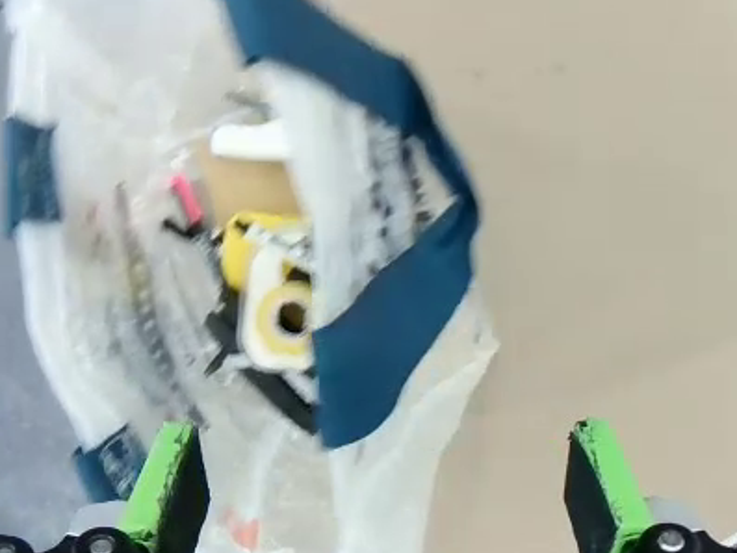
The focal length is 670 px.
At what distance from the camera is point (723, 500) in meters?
0.470

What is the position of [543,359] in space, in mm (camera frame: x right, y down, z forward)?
(128, 62, 479)

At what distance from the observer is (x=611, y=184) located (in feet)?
1.511

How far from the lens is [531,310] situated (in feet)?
1.565

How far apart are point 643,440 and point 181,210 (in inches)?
15.43

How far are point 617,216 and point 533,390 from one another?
14.3 cm

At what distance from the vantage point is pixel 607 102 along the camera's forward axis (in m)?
0.454

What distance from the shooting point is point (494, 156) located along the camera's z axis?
1.540 feet

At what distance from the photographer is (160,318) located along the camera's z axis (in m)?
0.497

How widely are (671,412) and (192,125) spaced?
16.69 inches

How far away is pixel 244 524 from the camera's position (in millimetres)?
514

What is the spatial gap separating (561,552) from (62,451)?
126.8 centimetres

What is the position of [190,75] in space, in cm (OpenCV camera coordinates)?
(-13.5, -15.0, 47.5)

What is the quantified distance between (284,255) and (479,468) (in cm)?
22.1

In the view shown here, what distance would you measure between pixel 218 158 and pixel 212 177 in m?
0.015

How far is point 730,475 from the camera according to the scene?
468mm

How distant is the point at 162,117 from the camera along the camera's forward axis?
483 millimetres

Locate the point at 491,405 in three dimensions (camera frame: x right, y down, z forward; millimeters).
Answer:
(91, 97, 487)
